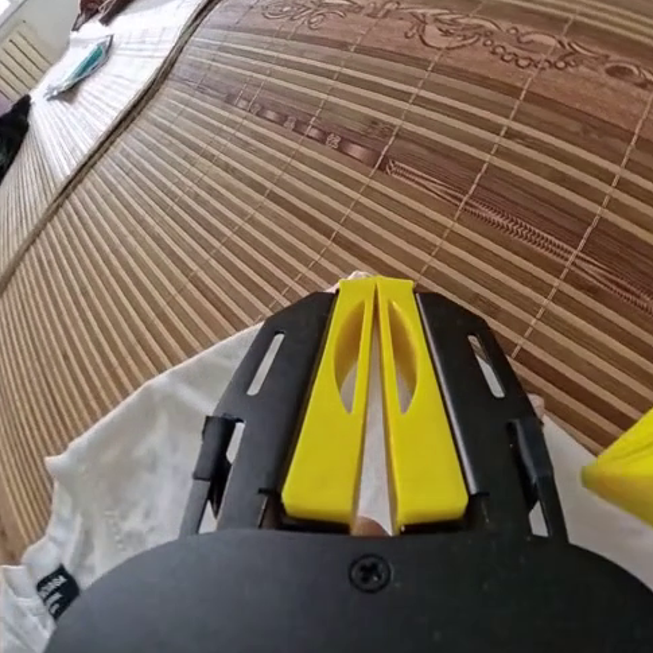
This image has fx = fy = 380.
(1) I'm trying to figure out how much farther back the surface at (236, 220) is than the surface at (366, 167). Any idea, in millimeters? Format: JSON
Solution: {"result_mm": 43}
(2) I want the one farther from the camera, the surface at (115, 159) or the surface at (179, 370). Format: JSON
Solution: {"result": "surface at (115, 159)"}
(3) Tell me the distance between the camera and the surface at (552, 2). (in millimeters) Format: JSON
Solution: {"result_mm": 184}
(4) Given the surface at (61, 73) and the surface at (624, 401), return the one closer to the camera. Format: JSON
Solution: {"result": "surface at (624, 401)"}
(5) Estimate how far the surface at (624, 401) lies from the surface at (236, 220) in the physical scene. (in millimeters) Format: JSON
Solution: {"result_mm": 290}
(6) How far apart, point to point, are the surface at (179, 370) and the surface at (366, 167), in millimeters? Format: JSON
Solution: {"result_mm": 194}
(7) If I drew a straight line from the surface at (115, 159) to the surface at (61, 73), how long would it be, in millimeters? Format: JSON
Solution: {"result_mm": 727}
